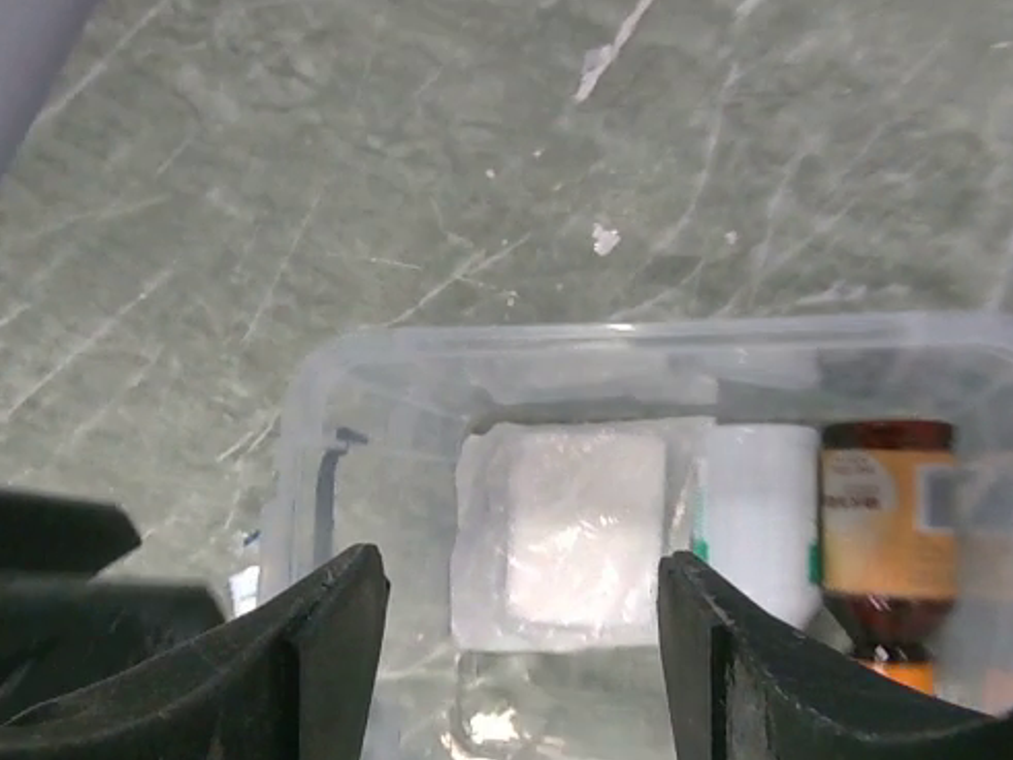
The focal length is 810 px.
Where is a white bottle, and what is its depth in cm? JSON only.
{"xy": [754, 533], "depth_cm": 28.1}
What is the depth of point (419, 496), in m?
0.364
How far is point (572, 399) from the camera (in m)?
0.336
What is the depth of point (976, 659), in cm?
26.5
